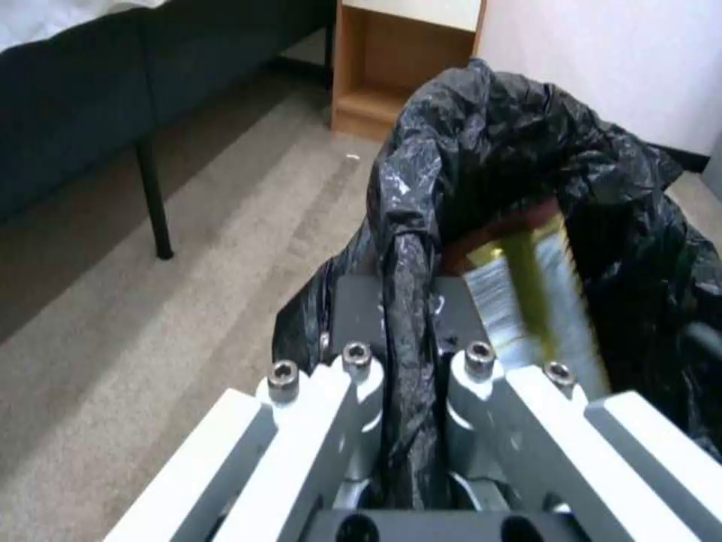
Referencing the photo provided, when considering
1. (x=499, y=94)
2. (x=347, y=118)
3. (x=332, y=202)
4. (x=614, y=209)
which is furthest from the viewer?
(x=347, y=118)

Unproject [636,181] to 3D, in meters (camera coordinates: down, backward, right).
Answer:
(-0.035, -0.189, 0.144)

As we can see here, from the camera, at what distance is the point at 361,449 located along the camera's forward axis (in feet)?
0.299

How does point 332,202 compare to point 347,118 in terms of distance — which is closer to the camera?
point 332,202

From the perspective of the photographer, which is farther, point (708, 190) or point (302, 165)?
point (708, 190)

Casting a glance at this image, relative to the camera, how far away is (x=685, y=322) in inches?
7.66

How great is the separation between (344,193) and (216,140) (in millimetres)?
406

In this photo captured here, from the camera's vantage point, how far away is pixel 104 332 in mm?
563

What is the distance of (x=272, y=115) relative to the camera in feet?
3.942

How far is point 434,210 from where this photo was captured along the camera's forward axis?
123 millimetres

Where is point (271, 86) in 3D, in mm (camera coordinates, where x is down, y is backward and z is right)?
(-515, -1374, -332)

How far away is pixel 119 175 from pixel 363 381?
0.975 m

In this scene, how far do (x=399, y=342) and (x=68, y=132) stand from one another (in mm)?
516

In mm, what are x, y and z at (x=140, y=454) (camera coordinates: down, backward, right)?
(171, -449, -272)

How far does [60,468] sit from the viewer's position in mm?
429

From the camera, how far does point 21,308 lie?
57.3 centimetres

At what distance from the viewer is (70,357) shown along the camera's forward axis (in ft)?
1.732

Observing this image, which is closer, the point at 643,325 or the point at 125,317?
the point at 643,325

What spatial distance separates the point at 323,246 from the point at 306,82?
878 millimetres

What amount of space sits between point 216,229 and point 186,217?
0.251ft

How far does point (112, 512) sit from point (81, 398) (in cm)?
14.9

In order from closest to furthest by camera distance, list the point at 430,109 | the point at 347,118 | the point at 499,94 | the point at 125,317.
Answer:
the point at 430,109
the point at 499,94
the point at 125,317
the point at 347,118

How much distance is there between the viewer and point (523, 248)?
191 millimetres
